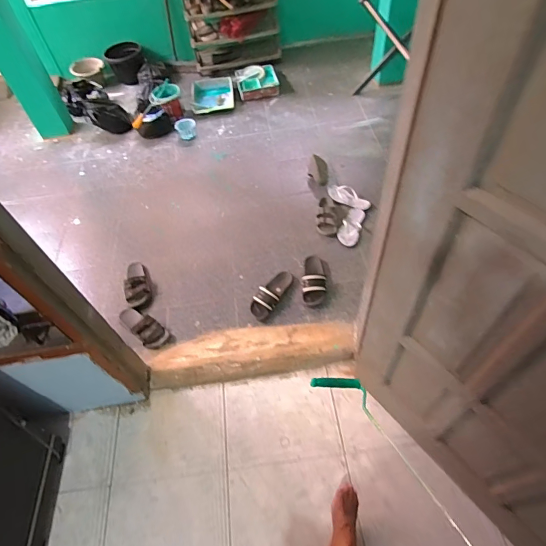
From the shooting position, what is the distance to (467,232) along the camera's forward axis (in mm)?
624

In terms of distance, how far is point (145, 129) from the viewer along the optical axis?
7.554 ft

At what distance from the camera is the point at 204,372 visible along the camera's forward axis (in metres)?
1.432

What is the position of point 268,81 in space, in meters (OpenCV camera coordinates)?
(-0.031, -1.294, 2.553)

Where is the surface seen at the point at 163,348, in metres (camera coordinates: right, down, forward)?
(-0.445, 0.306, 1.522)

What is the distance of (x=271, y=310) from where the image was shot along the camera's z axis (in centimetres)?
158.9

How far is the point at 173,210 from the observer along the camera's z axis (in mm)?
1981

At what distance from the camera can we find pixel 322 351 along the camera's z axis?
4.693ft

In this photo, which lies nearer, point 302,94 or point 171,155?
point 171,155

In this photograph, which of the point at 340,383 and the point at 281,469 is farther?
the point at 281,469

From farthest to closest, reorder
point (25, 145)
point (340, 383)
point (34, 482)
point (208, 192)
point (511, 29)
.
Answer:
point (25, 145), point (208, 192), point (34, 482), point (340, 383), point (511, 29)

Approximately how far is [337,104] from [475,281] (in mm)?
2097

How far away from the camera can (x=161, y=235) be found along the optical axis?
1.894m

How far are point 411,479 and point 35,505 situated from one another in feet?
3.937

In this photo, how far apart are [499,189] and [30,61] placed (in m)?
2.513

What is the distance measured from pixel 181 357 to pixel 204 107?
1.767 metres

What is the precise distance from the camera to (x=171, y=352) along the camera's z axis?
1.501m

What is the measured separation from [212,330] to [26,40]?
193.0 cm

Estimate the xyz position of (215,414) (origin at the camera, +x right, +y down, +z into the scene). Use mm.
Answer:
(-212, 518, 1373)

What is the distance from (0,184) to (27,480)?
1.691 m

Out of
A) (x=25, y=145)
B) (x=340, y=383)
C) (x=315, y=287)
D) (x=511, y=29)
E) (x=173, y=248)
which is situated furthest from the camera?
(x=25, y=145)

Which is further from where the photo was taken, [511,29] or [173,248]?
[173,248]

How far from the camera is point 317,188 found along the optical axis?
1973mm
